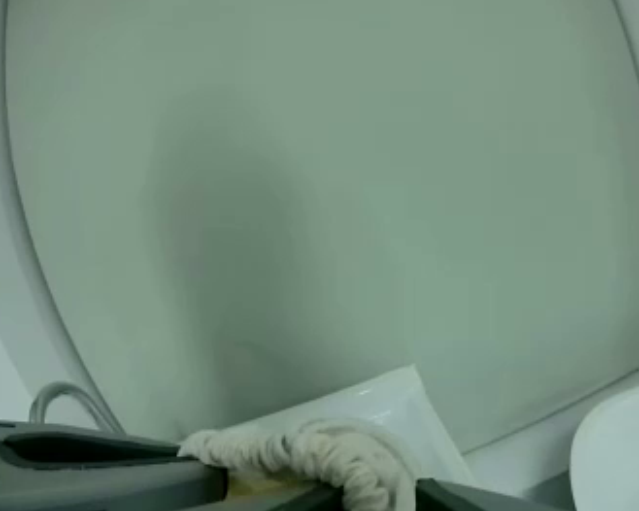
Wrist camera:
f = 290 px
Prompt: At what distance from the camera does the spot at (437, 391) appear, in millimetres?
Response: 564 mm

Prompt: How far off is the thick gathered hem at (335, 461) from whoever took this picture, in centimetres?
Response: 8.4 cm

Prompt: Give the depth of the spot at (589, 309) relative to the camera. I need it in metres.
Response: 0.527 m

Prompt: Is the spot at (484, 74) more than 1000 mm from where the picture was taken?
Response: no

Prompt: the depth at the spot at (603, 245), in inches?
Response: 20.3 in

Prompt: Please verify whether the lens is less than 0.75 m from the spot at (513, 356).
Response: yes

